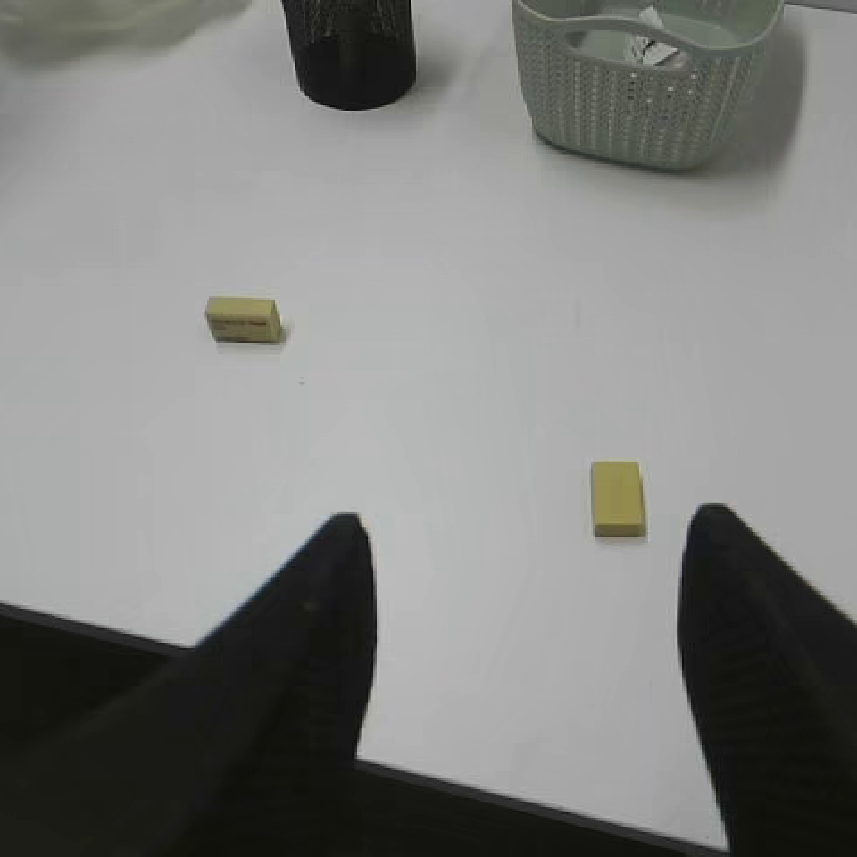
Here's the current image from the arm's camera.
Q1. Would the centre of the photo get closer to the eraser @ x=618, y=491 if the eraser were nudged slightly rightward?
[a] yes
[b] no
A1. [b]

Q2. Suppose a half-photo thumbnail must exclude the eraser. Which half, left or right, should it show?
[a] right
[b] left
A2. [b]

